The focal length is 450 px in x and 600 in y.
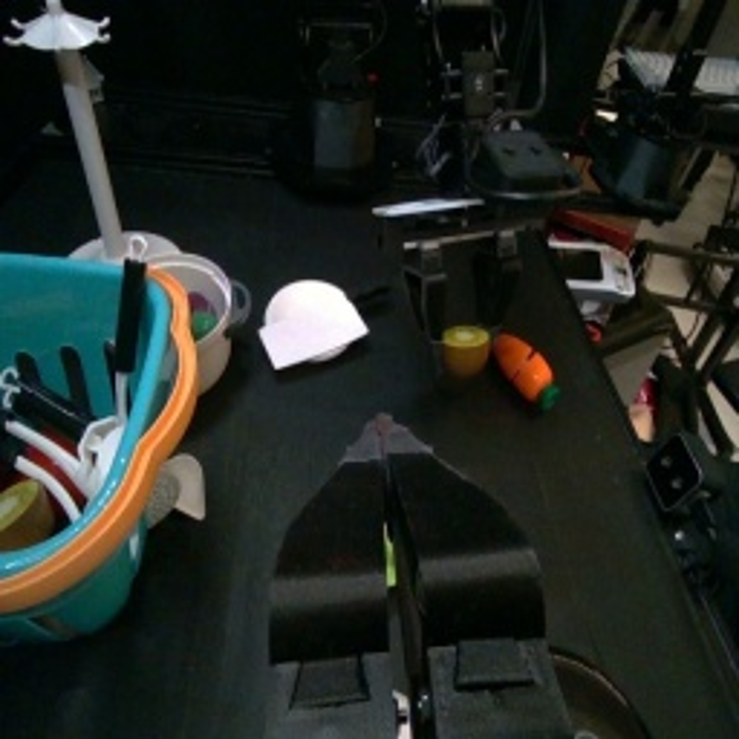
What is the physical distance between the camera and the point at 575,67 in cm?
68.3

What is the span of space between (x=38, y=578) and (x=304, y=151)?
0.515 meters

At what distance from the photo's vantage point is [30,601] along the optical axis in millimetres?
190

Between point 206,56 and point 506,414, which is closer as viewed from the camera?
point 506,414

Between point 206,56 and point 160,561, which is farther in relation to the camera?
point 206,56

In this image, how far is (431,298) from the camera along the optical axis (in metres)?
0.335

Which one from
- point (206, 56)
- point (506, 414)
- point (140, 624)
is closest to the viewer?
point (140, 624)

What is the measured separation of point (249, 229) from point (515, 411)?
0.339m

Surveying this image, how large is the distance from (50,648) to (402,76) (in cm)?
68.0

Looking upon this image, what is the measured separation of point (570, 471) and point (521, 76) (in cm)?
50.2

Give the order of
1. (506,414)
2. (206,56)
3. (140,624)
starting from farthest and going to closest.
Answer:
(206,56)
(506,414)
(140,624)

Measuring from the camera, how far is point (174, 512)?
0.327 m

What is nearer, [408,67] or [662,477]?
[662,477]

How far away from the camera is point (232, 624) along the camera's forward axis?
292 mm

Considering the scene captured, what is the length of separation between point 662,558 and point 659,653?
6.2 cm

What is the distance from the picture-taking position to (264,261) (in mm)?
507

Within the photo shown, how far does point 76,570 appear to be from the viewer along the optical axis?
193 millimetres

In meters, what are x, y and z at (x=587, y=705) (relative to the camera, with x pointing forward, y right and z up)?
(0.272, 0.131, -0.152)

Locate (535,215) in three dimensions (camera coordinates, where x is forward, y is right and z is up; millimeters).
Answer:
(315, 115, 83)

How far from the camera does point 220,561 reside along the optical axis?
0.314 metres

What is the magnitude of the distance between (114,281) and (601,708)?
0.366 m

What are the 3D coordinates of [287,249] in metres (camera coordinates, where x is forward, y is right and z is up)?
(0.523, -0.097, 0.107)

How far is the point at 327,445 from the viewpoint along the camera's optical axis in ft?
1.235
